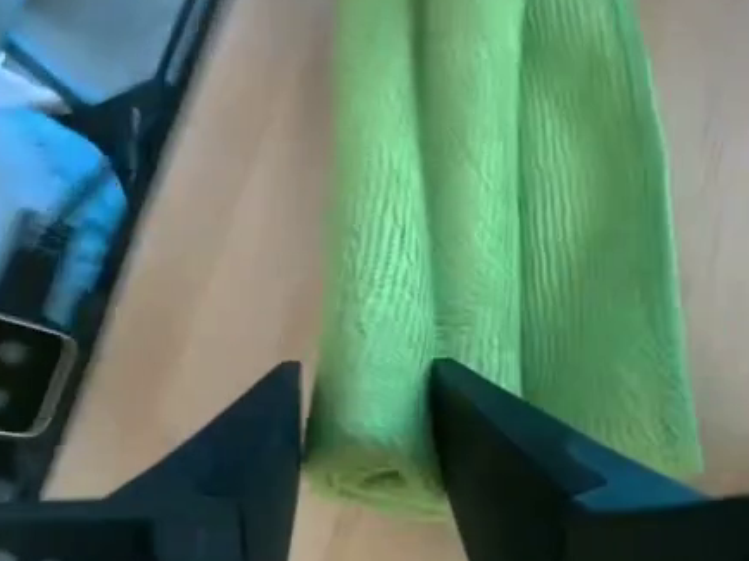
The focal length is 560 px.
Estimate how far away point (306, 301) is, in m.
0.164
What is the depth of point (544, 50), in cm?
13.3
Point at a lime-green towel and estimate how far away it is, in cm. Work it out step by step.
Location: (503, 270)
Edges: (328, 245), (672, 245)
Span in pixels = 672 − 328 = 344 px
Physical span ≈ 6.8 cm
Depth = focal length × physical span ÷ span in pixels = 560 × 6.8 ÷ 344 = 11.1 cm
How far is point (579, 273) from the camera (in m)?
0.116
